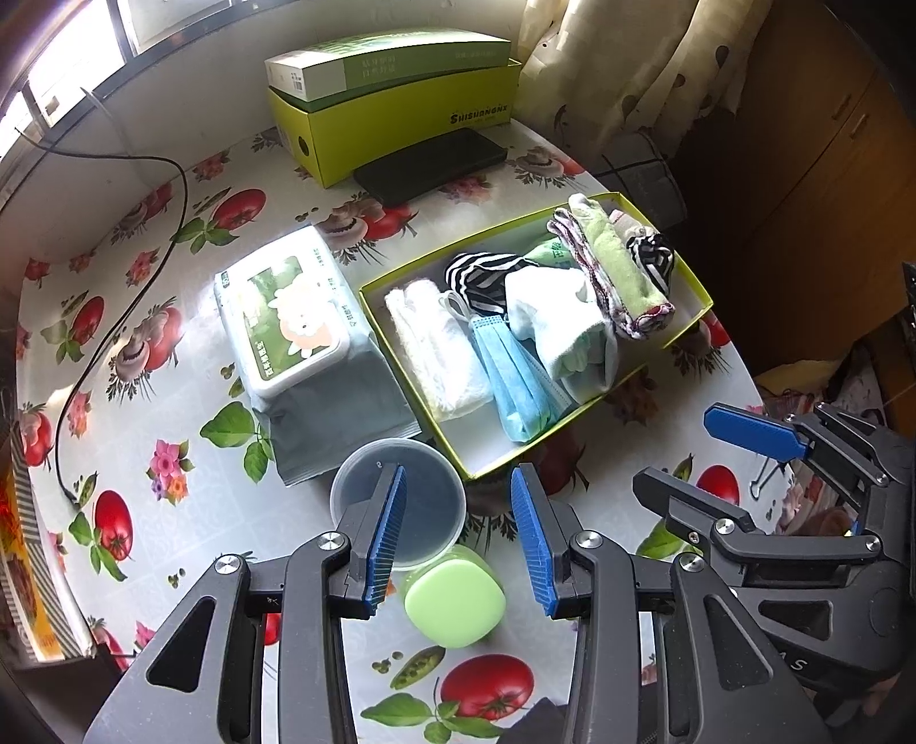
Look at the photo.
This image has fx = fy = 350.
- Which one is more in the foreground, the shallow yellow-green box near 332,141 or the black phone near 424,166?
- The closer one is the shallow yellow-green box.
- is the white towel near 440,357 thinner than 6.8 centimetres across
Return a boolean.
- true
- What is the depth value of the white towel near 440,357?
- I'd estimate 233 millimetres.
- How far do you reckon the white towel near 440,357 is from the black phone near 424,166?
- Roughly 232 millimetres in a straight line.
